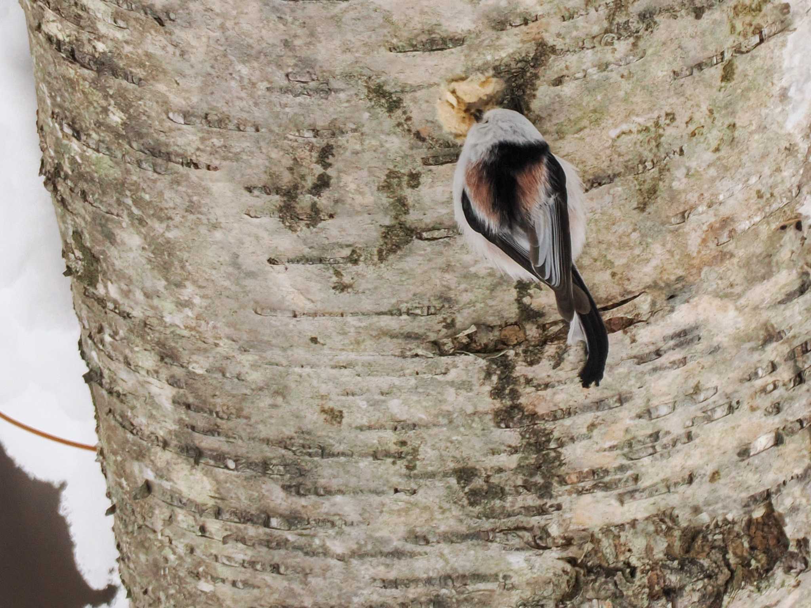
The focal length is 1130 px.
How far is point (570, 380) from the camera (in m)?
0.523
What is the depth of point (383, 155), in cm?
46.9
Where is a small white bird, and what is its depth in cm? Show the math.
Position in the image: (529, 221)
Opposite edges: (480, 118), (602, 376)
Span in pixels = sqrt((602 - 480)^2 + (376 - 118)^2) = 285 px
True span: about 12.3 cm
Depth = focal length * true span / span in pixels = 1130 * 12.3 / 285 = 48.8 cm
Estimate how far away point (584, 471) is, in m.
0.544
